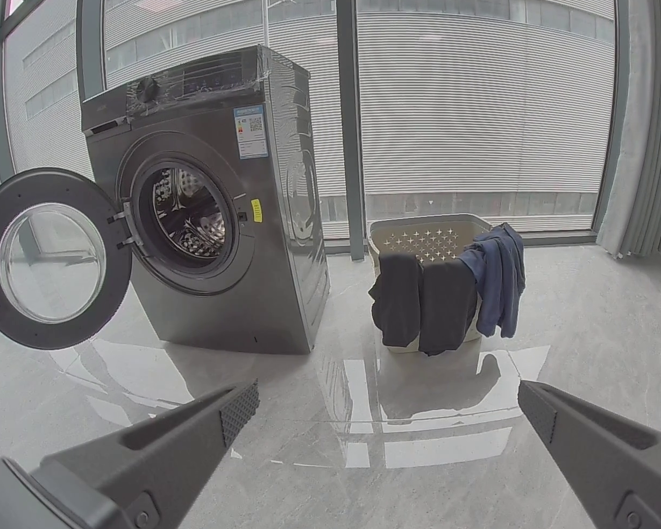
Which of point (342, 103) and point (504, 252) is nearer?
point (504, 252)

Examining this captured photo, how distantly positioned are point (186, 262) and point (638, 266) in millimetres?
2031

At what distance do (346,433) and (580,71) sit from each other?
1.860m

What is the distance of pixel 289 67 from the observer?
0.620 m

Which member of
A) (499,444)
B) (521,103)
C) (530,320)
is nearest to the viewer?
(499,444)

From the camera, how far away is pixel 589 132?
997 millimetres

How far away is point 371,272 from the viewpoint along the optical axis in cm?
126.9

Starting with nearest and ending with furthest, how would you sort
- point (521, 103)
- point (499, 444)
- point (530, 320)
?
1. point (499, 444)
2. point (530, 320)
3. point (521, 103)

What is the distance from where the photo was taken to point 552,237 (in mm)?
1257

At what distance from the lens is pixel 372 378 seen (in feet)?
2.495

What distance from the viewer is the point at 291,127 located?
0.678 m

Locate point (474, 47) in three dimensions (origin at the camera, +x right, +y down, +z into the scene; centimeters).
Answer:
(62.6, -99.8, 94.3)

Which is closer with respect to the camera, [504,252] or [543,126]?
[504,252]

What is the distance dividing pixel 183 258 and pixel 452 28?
56.14 inches

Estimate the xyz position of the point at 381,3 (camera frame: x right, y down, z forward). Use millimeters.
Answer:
(175, -1155, 919)

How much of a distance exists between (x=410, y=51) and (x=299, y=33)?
20.11 inches

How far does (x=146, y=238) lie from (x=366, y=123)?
3.345 feet

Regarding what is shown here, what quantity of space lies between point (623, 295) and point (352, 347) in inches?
46.27

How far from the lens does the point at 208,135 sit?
1.870 feet

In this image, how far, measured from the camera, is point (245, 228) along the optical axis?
0.673m

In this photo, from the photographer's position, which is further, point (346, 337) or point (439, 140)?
point (439, 140)

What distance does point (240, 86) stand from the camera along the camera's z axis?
0.500 m

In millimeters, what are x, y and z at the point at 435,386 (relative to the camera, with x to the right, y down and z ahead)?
(274, 338, 694)
